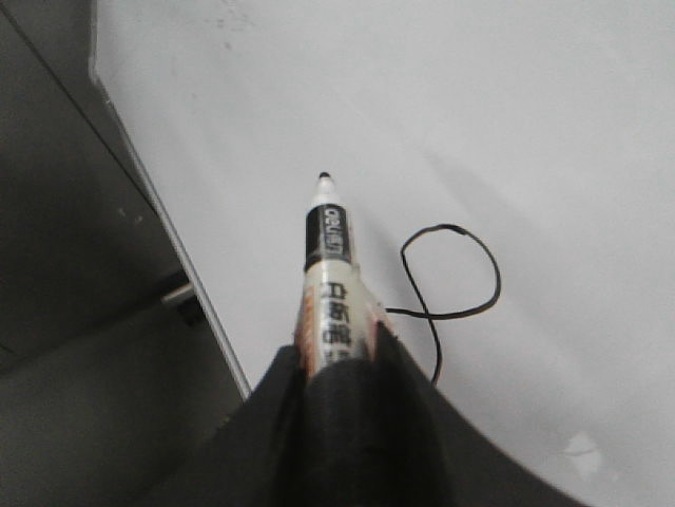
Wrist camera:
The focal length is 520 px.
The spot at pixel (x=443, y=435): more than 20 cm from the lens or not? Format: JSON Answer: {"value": false}
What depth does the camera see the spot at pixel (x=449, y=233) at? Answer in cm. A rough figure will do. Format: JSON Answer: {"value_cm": 24}
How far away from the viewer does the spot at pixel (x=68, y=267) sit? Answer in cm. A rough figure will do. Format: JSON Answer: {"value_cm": 108}
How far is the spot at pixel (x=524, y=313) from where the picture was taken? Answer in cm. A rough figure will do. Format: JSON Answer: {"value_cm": 21}
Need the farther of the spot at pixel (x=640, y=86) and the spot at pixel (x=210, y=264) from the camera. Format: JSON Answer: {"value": "spot at pixel (x=210, y=264)"}
